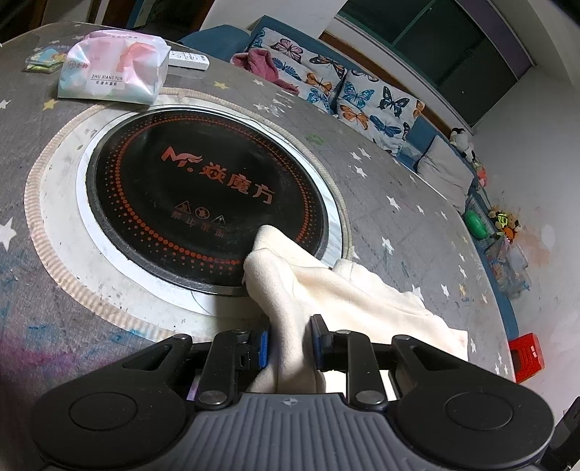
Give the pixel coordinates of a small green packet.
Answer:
(44, 62)

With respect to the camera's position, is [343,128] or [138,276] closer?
[138,276]

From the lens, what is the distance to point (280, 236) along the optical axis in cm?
20.3

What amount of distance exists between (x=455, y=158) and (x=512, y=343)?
1514 millimetres

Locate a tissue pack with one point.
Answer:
[112, 73]

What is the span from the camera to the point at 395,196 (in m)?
0.422

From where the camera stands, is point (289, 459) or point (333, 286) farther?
point (333, 286)

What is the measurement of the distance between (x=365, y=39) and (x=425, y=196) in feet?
6.942

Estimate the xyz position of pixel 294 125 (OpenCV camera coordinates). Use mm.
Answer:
(5, -196, 375)

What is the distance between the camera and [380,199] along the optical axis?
382 mm

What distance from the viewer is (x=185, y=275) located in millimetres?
168

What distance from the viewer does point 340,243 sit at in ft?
0.900

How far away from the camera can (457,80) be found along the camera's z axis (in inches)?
78.98

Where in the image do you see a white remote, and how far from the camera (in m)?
(189,60), 0.315 m

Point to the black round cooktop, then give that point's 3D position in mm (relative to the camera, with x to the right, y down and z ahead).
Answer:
(203, 196), at (-73, -50, 214)

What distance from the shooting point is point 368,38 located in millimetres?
1706

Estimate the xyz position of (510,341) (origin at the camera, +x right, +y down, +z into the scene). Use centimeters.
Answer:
(147.0, 57.4, 128.8)

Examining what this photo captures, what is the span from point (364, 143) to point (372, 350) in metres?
0.505

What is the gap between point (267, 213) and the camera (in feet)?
0.794

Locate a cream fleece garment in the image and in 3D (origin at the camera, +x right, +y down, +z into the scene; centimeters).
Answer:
(363,290), at (5.8, 2.8, 21.3)

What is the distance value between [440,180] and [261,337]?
7.372ft

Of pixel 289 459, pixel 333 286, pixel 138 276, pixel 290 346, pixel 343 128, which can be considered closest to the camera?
pixel 289 459

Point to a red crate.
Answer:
[527,357]
